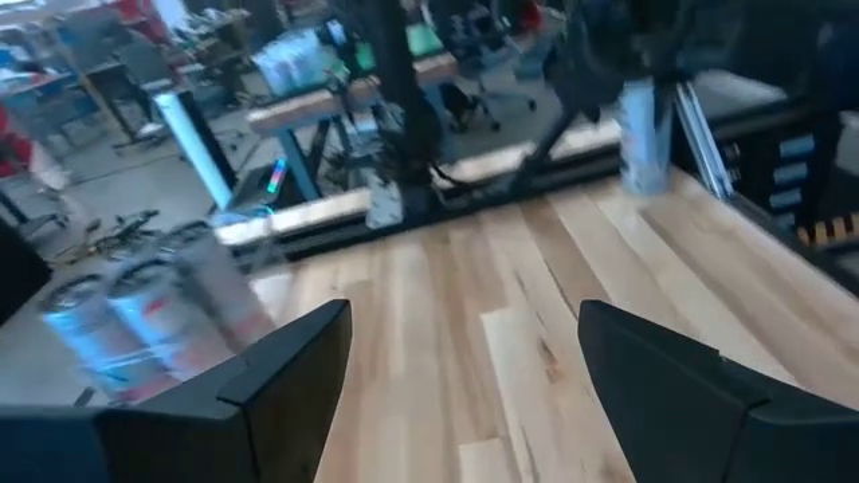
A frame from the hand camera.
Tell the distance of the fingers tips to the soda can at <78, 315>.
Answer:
436mm.
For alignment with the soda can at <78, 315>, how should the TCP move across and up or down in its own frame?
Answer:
332mm to the left / 138mm down.
